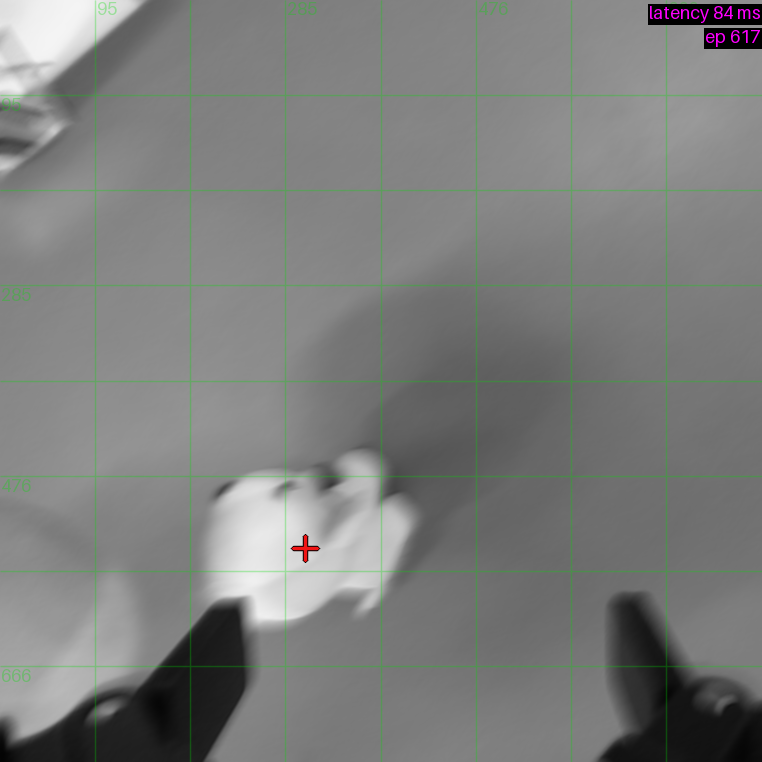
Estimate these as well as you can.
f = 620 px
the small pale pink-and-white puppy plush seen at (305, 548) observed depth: 39.0 centimeters.
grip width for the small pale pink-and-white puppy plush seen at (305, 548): 9.2 centimeters.
